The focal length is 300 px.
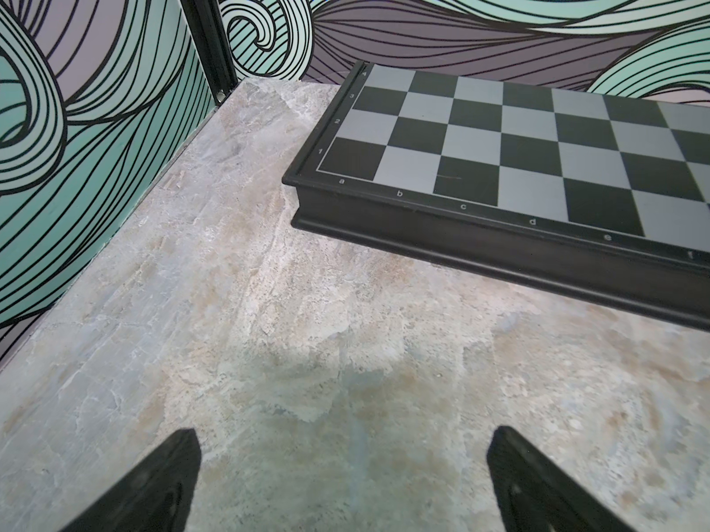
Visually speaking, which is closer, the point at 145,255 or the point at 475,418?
the point at 475,418

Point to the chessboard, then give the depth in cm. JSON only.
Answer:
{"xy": [565, 161], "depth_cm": 21.8}

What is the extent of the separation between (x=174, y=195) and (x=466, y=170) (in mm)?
242

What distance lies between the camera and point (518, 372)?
0.17 meters

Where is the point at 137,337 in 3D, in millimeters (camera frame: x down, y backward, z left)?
(43, -183, 139)

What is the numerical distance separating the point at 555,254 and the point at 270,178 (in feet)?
0.74

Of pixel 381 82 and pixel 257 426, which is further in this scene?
pixel 381 82

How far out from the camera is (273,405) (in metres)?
0.16

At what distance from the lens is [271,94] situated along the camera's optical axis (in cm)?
35.4

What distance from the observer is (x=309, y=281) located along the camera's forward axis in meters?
0.21

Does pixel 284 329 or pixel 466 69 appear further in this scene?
pixel 466 69

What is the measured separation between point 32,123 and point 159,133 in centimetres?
12.6

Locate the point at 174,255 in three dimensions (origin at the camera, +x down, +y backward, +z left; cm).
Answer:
(-0.8, -22.0, 13.7)

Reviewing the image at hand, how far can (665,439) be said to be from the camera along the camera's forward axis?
15.6 cm

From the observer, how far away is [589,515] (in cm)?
6.2

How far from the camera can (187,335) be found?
18.4 cm

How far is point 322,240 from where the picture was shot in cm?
22.9

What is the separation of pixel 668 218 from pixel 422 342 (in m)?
0.16
